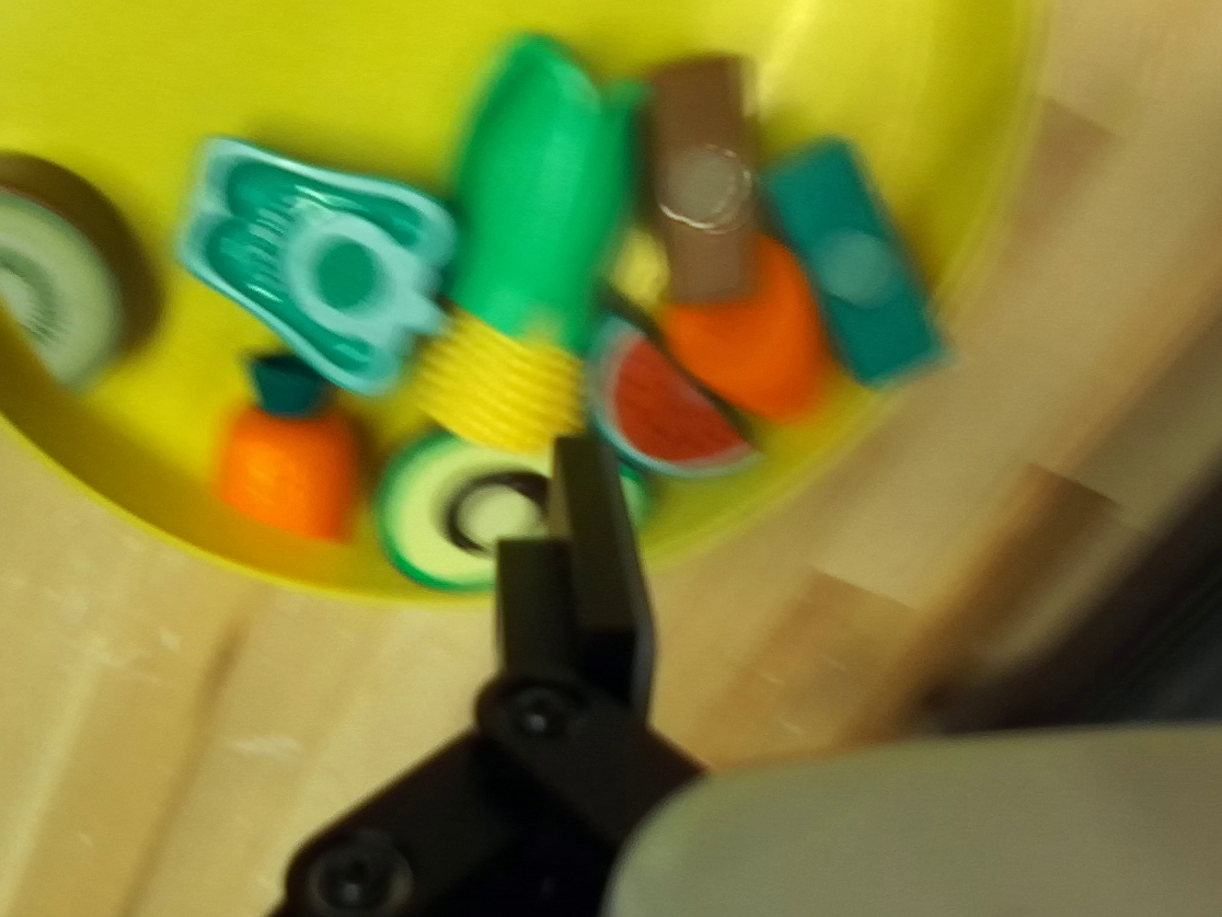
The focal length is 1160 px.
Operator: Tell me how wide the toy carrot located at [289, 472] is. I need it in cm.
Robot: The toy carrot located at [289, 472]: about 3 centimeters.
Operator: Using depth, how far is the brown block located at [703, 179] from the yellow plate located at [145, 38]? I need it in cm.
Robot: That's roughly 12 centimeters.
Operator: Which is farther out, the toy corn located at [539, 191] or the watermelon wedge located at [667, 404]?
Robot: The watermelon wedge sits farther back.
